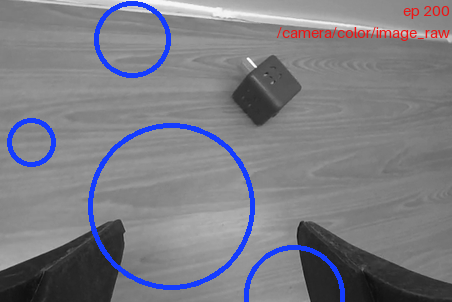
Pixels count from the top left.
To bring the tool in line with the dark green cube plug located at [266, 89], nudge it right.
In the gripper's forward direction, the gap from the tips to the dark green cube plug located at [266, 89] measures 25.1 centimetres.
